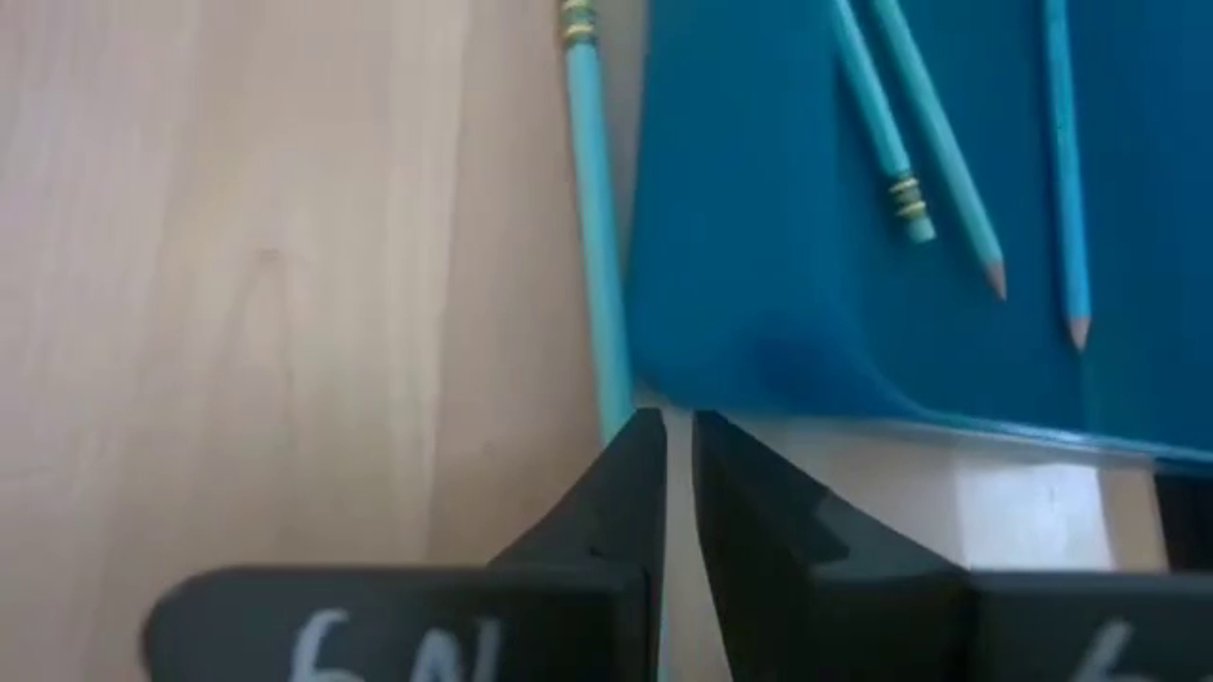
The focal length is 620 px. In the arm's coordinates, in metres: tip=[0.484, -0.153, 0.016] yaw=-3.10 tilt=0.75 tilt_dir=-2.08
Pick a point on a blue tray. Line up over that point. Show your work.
Blue tray: at (802, 315)
Where the gripper would land: (623, 446)
Error right in the image ≈ 0.002 m
Error up in the image ≈ 0.015 m
Image right, in the arm's axes = (cos(yaw), sin(yaw)) = (cos(-3.10), sin(-3.10)) = (-0.999, -0.042)
Image up, in the arm's axes = (-sin(yaw), cos(yaw)) = (0.042, -0.999)
Move = error right · image right + error up · image up = 0.002 · (-0.999, -0.042) + 0.015 · (0.042, -0.999) = (-0.001, -0.015) m
Target = tip + move = (0.484, -0.153) + (-0.001, -0.015) = (0.483, -0.168) m
Distance to move = √((-0.001)² + (-0.015)²) = 0.015 m
Already lined up (within 0.02 m)? 0.015 < 0.02, so yes
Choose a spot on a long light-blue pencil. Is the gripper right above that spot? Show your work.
Long light-blue pencil: at (1068, 171)
Where the gripper would land: (623, 446)
Error right in the image ≈ 0.162 m
Error up in the image ≈ 0.096 m
Image right, in the arm's axes = (cos(yaw), sin(yaw)) = (cos(-3.10), sin(-3.10)) = (-0.999, -0.042)
Image up, in the arm's axes = (-sin(yaw), cos(yaw)) = (0.042, -0.999)
Move = error right · image right + error up · image up = 0.162 · (-0.999, -0.042) + 0.096 · (0.042, -0.999) = (-0.158, -0.103) m
Target = tip + move = (0.484, -0.153) + (-0.158, -0.103) = (0.326, -0.256) m
Distance to move = √((-0.158)² + (-0.103)²) = 0.189 m
Lined up (within 0.02 m)? 0.189 ≥ 0.02, so no
